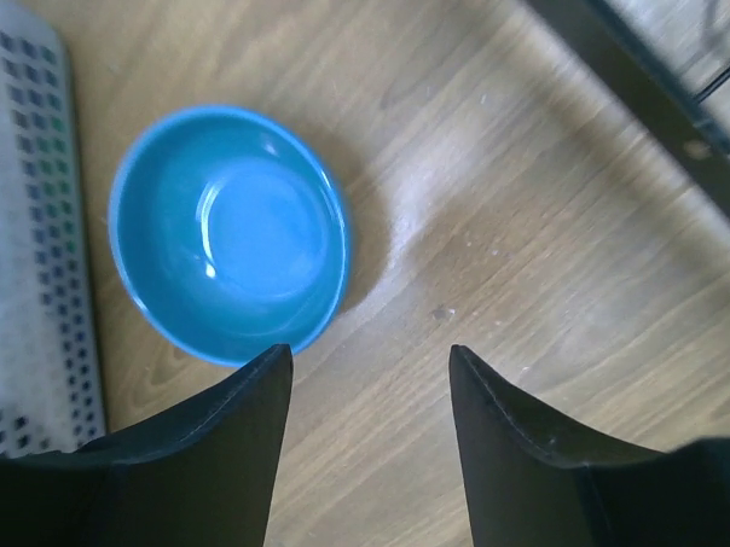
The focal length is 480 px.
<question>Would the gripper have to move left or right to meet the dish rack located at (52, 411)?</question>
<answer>Left</answer>
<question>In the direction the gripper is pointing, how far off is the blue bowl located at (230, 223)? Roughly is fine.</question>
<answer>Around 11 centimeters</answer>
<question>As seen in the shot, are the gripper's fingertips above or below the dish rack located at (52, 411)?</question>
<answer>Above</answer>
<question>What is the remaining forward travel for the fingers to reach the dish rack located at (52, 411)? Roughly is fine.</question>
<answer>Around 3 centimeters</answer>
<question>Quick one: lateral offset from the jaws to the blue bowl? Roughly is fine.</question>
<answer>Left 8 centimeters</answer>
